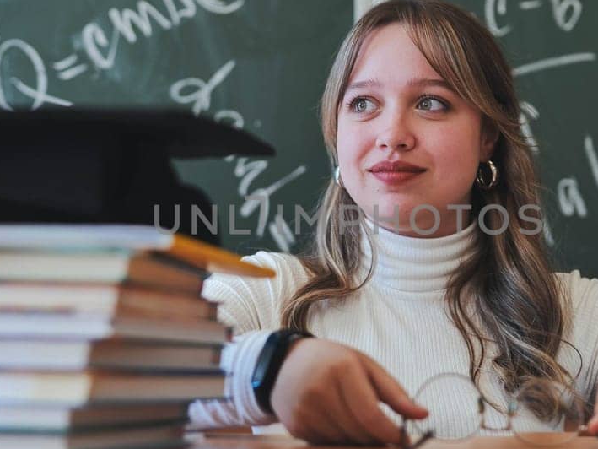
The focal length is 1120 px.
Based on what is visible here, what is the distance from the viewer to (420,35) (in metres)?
1.90

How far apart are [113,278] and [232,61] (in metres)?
1.64

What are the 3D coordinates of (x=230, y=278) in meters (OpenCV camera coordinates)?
(-0.11, 0.09, 1.89)

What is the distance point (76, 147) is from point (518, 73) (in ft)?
5.41

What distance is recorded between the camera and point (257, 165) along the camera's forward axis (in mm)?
2307

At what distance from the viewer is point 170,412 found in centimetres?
87

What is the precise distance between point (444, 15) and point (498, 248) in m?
0.41

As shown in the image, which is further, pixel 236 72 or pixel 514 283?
pixel 236 72

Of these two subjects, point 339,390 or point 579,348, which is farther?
point 579,348

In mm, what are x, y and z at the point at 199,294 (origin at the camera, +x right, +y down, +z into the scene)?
(-79, 55, 896)

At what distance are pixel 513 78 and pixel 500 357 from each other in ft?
1.82

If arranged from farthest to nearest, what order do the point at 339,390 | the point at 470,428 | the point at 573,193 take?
the point at 573,193, the point at 470,428, the point at 339,390

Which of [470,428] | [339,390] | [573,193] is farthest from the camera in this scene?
[573,193]

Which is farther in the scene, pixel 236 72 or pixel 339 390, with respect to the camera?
pixel 236 72

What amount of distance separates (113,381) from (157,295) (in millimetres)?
74

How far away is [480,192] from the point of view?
2.04 metres

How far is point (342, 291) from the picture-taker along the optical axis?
6.33 feet

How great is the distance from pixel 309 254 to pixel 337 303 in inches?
7.9

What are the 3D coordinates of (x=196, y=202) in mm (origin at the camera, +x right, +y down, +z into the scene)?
(-87, -19, 952)

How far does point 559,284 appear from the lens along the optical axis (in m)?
1.97

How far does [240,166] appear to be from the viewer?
230 centimetres

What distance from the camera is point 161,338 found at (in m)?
0.80

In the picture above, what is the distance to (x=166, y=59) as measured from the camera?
7.59 ft
